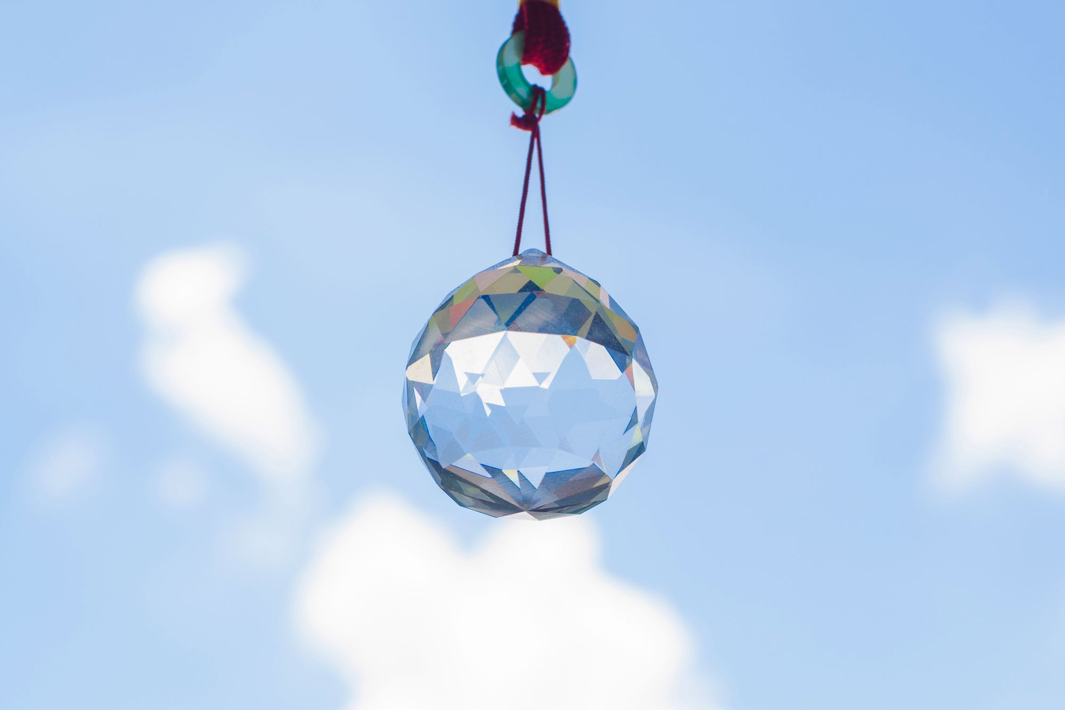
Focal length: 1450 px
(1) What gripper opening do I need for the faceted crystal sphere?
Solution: 39 millimeters
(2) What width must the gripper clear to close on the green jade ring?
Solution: 14 millimeters
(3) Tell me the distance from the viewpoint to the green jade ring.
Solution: 242 millimeters
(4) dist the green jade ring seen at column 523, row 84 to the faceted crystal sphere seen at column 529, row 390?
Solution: 55 millimeters
